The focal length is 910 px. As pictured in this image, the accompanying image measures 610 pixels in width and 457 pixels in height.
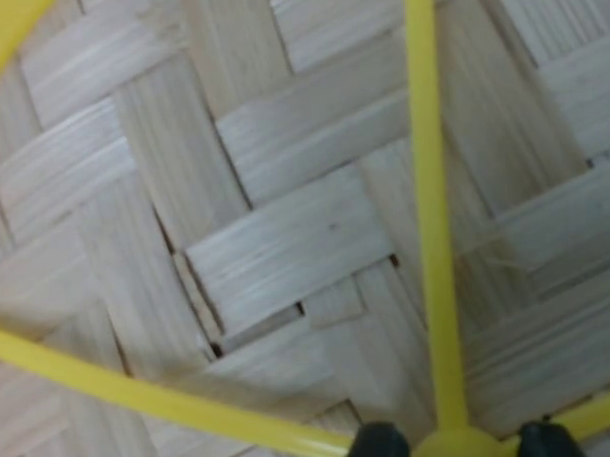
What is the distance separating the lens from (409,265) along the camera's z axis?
112 mm

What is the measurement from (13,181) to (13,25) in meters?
0.021

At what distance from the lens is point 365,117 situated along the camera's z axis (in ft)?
0.381

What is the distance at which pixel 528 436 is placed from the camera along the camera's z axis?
0.354ft

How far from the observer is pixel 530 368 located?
4.29 inches

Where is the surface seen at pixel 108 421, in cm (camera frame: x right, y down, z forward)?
(-2.5, 2.5, 12.3)

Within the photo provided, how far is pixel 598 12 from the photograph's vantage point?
0.122m

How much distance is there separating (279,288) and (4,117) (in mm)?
46

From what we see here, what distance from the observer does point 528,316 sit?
110 mm

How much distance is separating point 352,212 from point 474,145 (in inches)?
0.68

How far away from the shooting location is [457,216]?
0.112 metres

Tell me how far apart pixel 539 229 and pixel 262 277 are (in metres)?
0.035

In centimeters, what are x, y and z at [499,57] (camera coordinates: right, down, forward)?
(2.4, -2.2, 11.4)

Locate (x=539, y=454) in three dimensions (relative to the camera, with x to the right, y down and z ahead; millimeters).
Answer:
(27, 26, 102)

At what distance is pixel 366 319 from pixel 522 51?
0.039 metres

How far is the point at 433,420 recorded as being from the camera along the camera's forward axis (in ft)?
0.359

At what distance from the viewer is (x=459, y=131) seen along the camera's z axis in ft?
0.371
